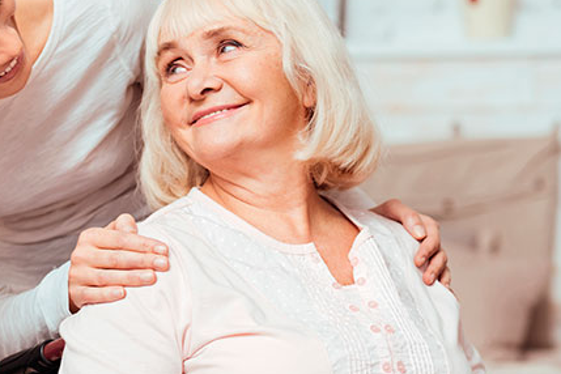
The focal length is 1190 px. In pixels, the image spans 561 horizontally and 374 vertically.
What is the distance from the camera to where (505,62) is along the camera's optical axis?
3652 millimetres

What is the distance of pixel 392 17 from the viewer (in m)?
3.81

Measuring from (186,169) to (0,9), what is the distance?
1.05ft

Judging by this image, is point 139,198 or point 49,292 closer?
point 49,292

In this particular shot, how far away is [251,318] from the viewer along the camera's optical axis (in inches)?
52.2

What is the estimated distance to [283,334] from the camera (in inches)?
51.7

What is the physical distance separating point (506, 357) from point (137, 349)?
230 centimetres

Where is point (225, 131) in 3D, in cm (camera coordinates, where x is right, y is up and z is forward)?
(-7, 7, 148)

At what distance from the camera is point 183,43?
4.97ft

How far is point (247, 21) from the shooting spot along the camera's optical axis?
1.50 meters

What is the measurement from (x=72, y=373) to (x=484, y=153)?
248 centimetres

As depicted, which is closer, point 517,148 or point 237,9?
point 237,9

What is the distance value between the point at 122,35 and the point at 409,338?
625 mm

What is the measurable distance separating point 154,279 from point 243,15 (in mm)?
373

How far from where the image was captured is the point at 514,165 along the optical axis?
3.59 metres

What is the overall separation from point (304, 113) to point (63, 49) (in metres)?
0.36

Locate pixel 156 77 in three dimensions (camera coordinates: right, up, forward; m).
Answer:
(-0.16, 0.14, 1.58)

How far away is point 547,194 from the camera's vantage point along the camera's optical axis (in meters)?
3.58

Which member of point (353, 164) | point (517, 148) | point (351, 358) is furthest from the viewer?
point (517, 148)

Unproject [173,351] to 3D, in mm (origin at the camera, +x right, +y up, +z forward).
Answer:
(-117, -180, 1301)

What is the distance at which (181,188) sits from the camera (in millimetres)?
1605

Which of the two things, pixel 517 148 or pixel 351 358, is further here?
pixel 517 148

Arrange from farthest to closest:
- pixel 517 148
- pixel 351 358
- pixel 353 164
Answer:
pixel 517 148 > pixel 353 164 > pixel 351 358
